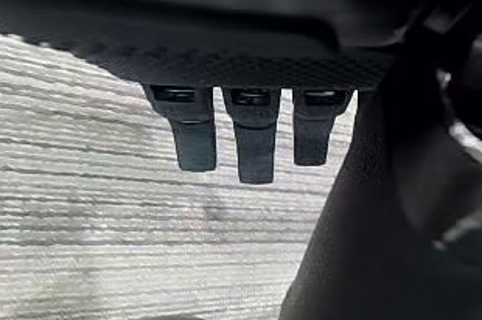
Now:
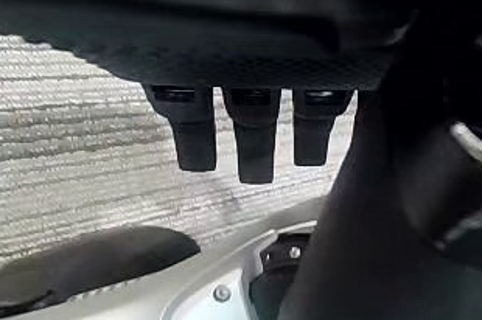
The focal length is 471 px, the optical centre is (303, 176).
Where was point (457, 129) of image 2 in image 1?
on the gripper
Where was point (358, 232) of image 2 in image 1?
on the gripper
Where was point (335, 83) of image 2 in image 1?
on the gripper
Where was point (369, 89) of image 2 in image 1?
on the gripper
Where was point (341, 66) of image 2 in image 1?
on the gripper
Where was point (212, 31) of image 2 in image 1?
on the gripper
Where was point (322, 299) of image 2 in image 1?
on the gripper
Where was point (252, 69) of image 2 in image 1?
on the gripper
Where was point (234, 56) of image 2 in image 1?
on the gripper
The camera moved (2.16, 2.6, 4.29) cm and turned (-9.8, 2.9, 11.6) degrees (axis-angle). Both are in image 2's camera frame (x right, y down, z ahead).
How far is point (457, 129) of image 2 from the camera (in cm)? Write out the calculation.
In image 1: it moves with the camera, so can't triangulate
Depth by eye ≈ 5.0 cm
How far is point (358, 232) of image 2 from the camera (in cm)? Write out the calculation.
In image 1: it moves with the camera, so can't triangulate
Depth by eye ≈ 6.1 cm
